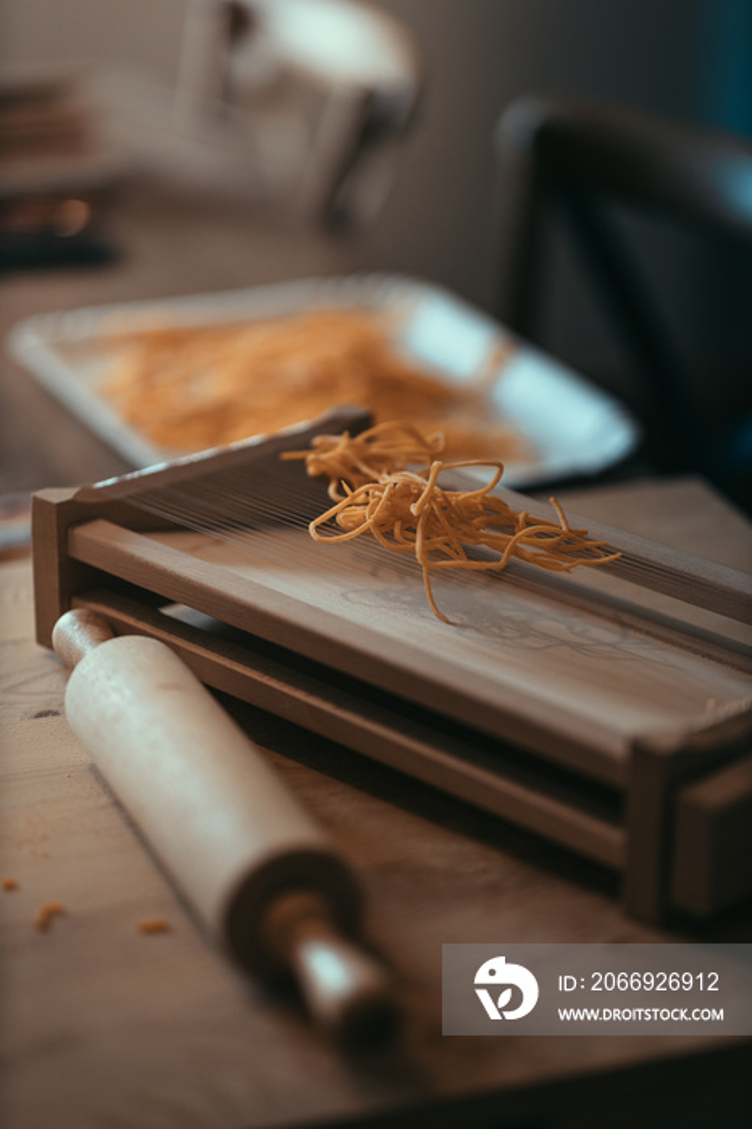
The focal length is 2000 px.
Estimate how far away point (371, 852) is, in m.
1.239
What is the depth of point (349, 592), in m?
1.335
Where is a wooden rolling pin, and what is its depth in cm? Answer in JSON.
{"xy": [221, 821], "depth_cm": 113.4}
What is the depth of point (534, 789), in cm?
121.0
